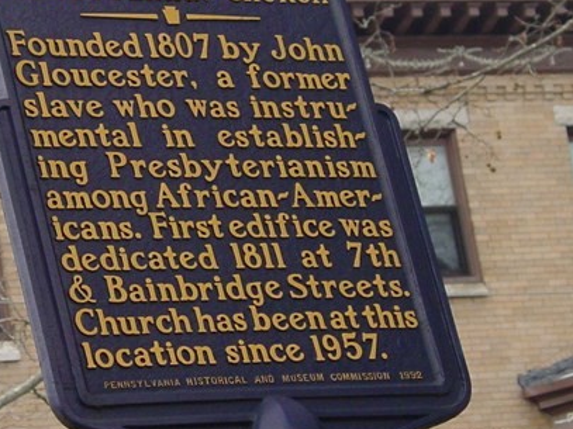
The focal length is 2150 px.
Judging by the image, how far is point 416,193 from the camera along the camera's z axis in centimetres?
779

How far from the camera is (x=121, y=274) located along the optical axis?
6.97 metres

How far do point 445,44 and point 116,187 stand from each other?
20446 millimetres

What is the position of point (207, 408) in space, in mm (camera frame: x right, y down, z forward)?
(-252, 621, 6867)

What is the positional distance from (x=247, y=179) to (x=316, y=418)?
35.3 inches

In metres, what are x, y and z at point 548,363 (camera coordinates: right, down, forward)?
(3.14, 1.79, 25.84)

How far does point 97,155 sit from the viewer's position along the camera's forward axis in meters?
7.16

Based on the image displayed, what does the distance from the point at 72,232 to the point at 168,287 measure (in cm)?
36

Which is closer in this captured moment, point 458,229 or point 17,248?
point 17,248

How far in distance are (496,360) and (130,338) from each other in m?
19.1

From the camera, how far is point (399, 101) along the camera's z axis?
26.4 meters

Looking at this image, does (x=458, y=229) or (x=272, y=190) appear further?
(x=458, y=229)

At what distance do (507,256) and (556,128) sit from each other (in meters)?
1.96

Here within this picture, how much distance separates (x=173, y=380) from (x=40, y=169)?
85 cm

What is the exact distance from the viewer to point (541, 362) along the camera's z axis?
2588cm

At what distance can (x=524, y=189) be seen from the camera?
87.1ft

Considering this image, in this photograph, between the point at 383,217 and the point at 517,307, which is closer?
the point at 383,217

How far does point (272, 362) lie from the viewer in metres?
7.07

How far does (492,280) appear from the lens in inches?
1026

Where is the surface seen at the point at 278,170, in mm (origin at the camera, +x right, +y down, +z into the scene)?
(-29, -151, 7441)

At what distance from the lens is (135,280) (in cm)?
698
